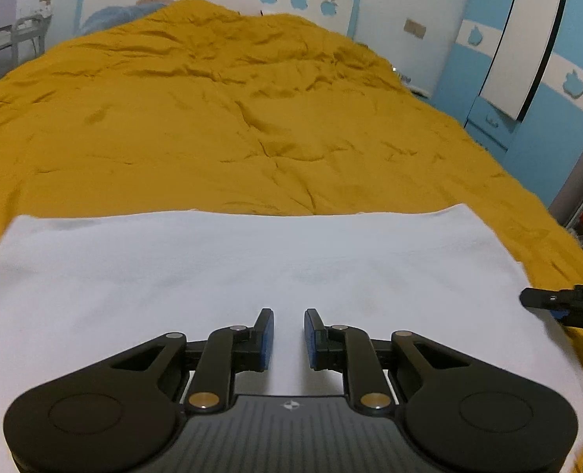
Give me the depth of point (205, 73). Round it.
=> Estimated at 62 centimeters.
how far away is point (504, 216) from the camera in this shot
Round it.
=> 36 centimeters, roughly.
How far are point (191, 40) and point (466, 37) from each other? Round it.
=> roughly 176 centimeters
